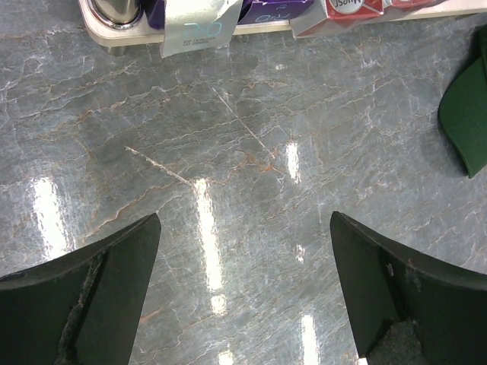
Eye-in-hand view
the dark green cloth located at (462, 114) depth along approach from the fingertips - 251 millimetres
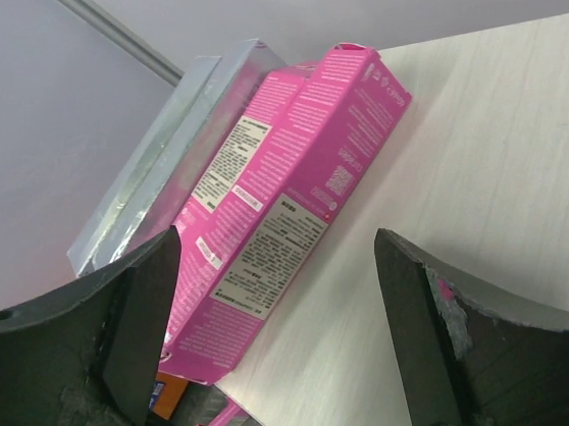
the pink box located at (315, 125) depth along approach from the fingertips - 53 millimetres
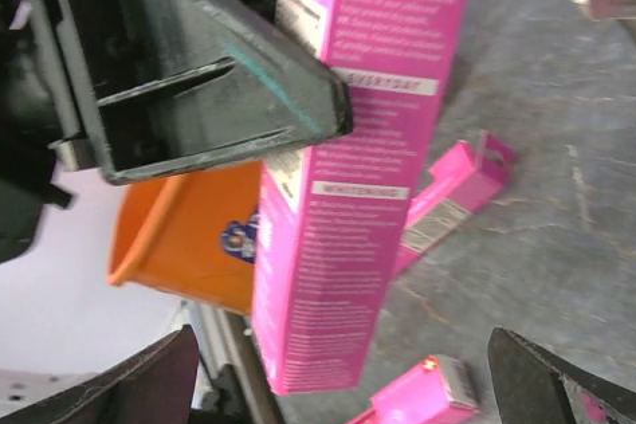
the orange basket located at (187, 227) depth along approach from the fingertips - 239 millimetres
